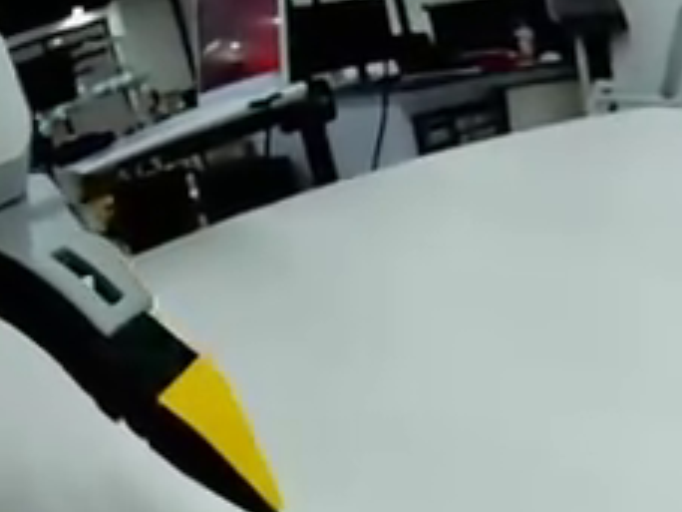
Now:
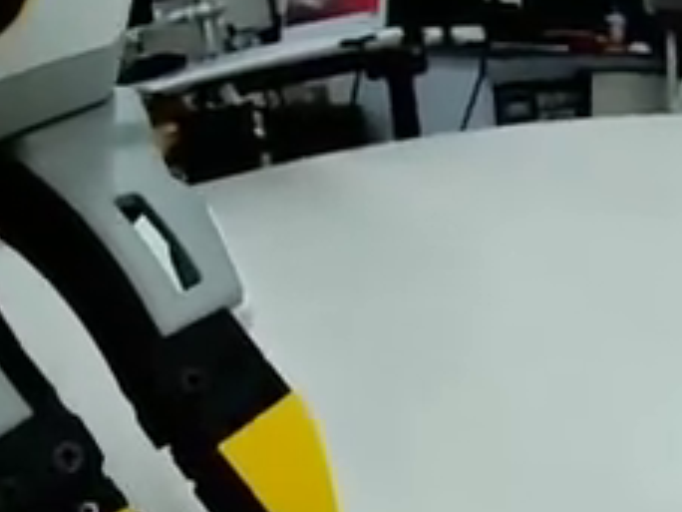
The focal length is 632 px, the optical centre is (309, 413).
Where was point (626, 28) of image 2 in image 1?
[535, 40]
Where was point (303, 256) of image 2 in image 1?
[234, 305]
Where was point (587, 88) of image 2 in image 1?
[503, 105]
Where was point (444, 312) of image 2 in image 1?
[358, 335]
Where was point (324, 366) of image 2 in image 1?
[256, 395]
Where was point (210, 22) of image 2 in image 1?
[134, 91]
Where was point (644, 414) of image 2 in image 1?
[536, 390]
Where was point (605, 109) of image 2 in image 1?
[523, 122]
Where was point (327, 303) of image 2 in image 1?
[257, 343]
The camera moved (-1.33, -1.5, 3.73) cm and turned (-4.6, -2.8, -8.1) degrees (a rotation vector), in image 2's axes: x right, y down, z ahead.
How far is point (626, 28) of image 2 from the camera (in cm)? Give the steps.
Match in image 1: (535, 40)
Lens distortion: too large to triangulate
Depth ≈ 190.0 cm
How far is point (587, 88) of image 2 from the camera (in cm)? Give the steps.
Match in image 1: (503, 105)
Lens distortion: too large to triangulate
Depth ≈ 179.2 cm
